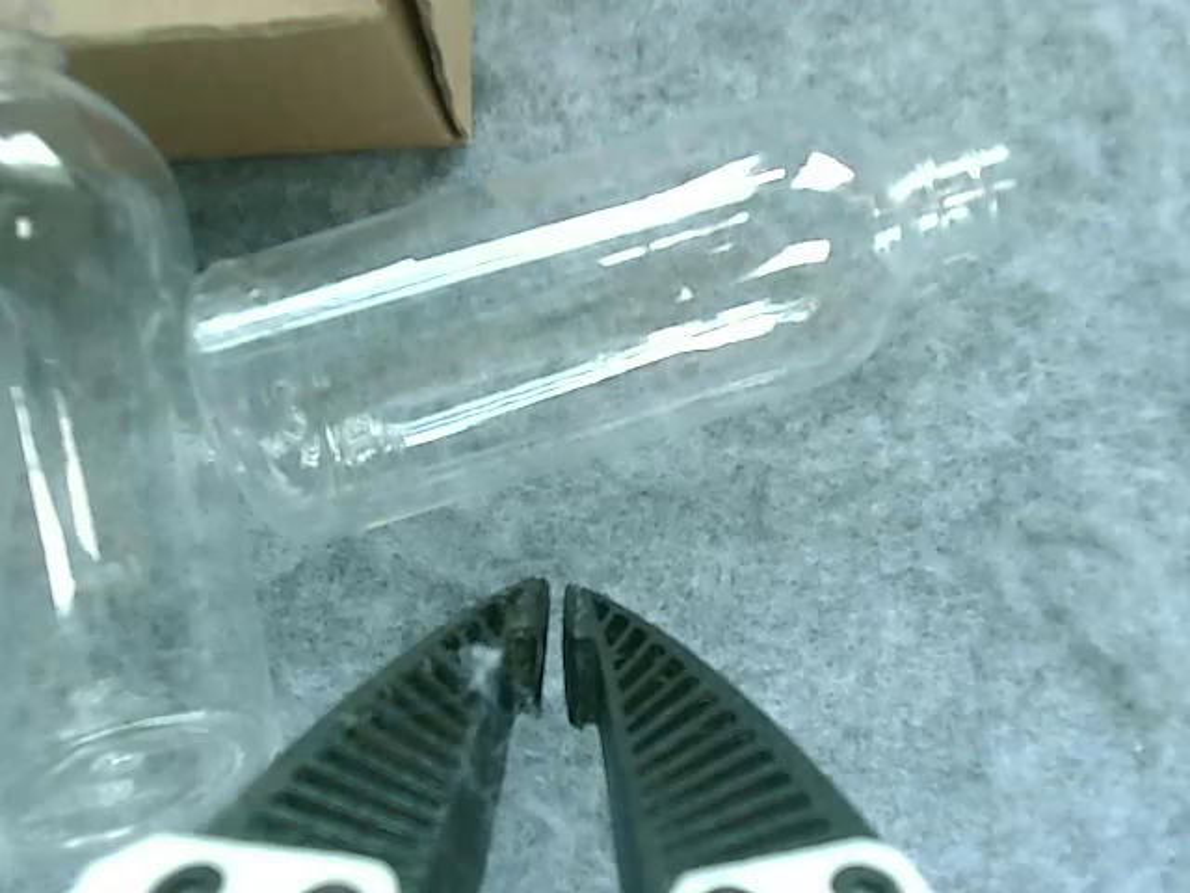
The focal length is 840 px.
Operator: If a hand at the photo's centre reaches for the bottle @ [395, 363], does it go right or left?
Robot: left
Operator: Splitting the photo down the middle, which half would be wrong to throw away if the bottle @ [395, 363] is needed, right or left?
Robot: left
